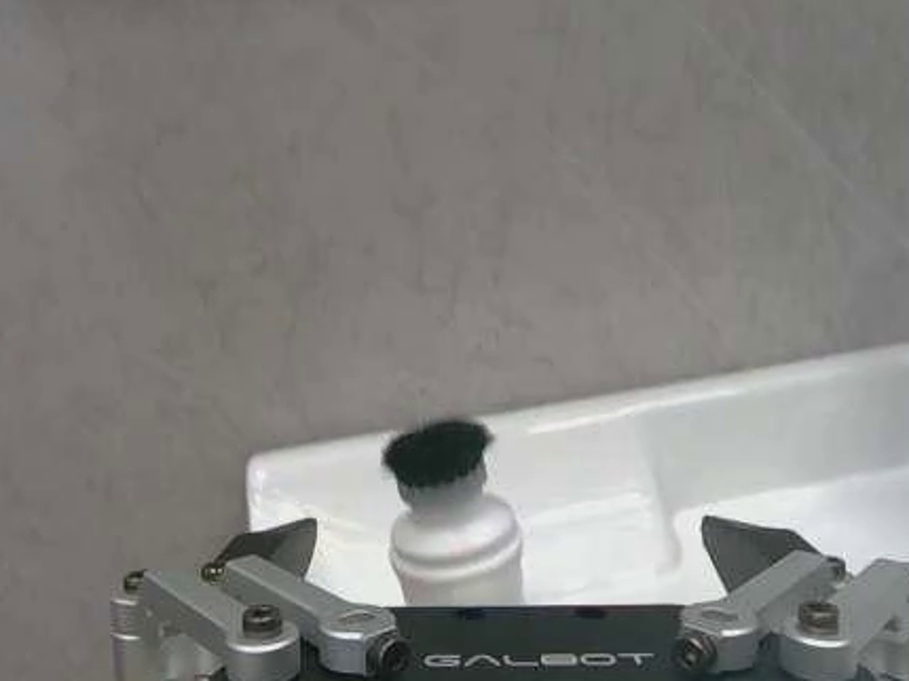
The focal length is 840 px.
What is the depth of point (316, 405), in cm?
45.4
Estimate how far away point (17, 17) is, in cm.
38.3
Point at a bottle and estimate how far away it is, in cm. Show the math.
Pixel: (457, 534)
Edges: (398, 518), (511, 510)
Span in pixels = √((511 − 398)² + (518 − 510)²) = 113 px
Real span ≈ 3.4 cm
Distance from the camera = focal length × real span ÷ span in pixels = 840 × 3.4 ÷ 113 = 25.3 cm
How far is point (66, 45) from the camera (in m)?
0.390
